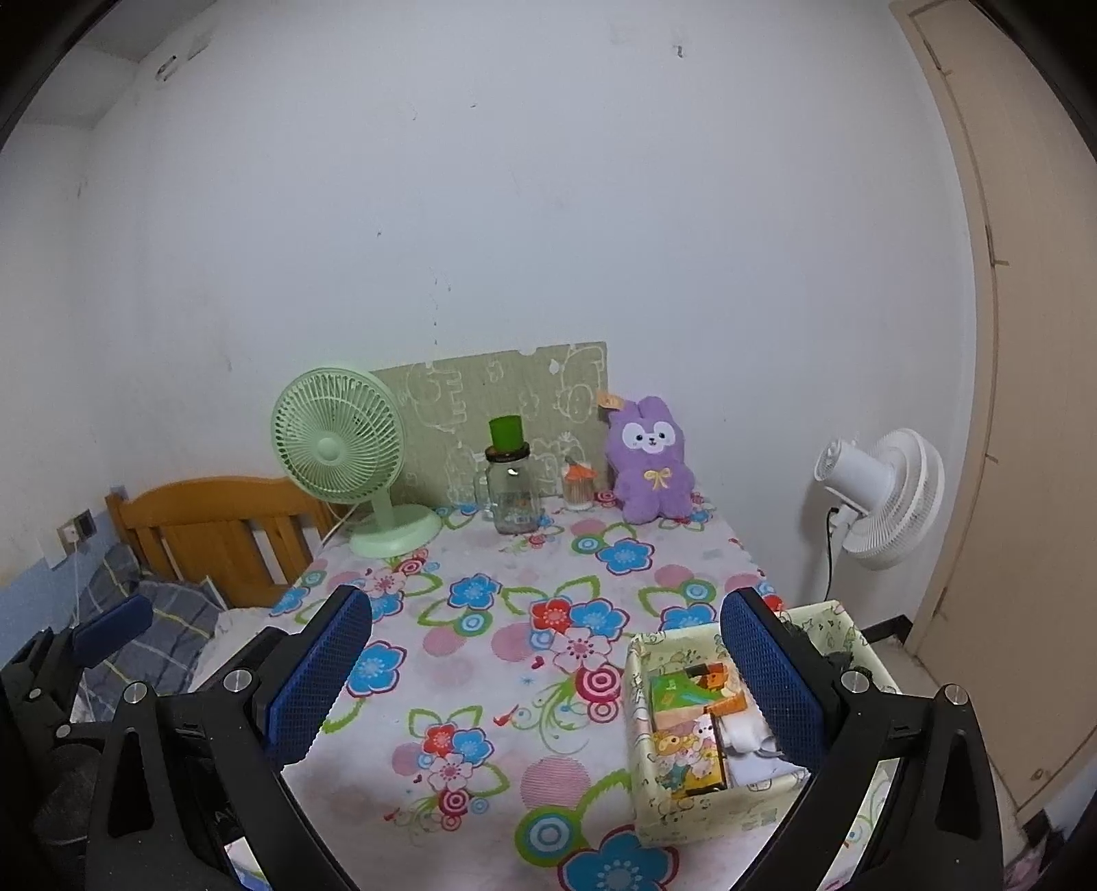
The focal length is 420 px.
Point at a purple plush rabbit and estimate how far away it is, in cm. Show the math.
Pixel: (650, 460)
Edge pixels: (608, 471), (684, 455)
Apparent span = √((684 − 608)² + (471 − 455)²) = 78 px
Real span ≈ 13.1 cm
Depth = focal length × real span ÷ apparent span = 420 × 13.1 ÷ 78 = 70.5 cm
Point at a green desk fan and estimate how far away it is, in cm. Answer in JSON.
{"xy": [343, 453], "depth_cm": 54.4}
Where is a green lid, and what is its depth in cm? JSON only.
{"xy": [505, 433], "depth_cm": 64.1}
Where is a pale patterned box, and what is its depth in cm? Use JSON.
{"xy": [676, 768], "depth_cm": 22.9}
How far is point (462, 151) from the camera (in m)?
0.586
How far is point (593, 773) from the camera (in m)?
0.283
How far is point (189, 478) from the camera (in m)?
0.793
